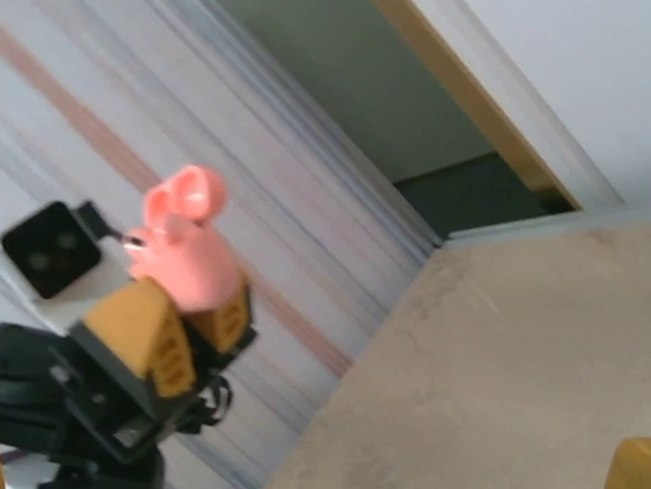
Query: What's the distance from my viewpoint to the held case at (187, 252), in cm? Answer in JSON.
Result: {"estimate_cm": 22.0}
Query: Given the point at (368, 106) and the point at (359, 241), return the one closer to the camera. Answer in JSON.
Result: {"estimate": "point at (359, 241)"}
Query: How far off is the point at (300, 406) from whoever took this picture, in cm? Answer in JSON.
Result: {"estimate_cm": 91.4}
Query: I need to know which of the point at (366, 126) and the point at (359, 331) is farther from the camera. Answer in JSON.
Result: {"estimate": "point at (366, 126)"}
